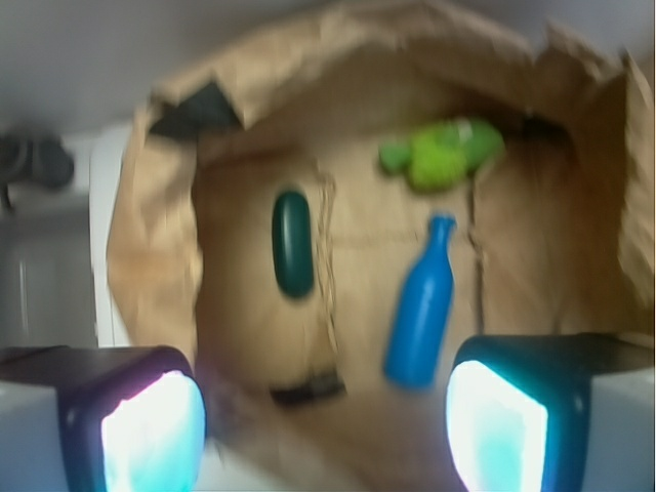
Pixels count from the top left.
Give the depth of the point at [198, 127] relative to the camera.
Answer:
Roughly 13.6cm.
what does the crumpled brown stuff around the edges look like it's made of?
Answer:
It looks like brown paper.
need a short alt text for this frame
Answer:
Blurry wrist-camera view of a few small objects on a crumpled brown surface, with two glowing gripper fingers at the bottom.
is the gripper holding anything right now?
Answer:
No, there's nothing between the fingers.
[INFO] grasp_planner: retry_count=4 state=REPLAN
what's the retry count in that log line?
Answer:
4
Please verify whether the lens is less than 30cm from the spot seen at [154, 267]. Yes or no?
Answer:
Yes.
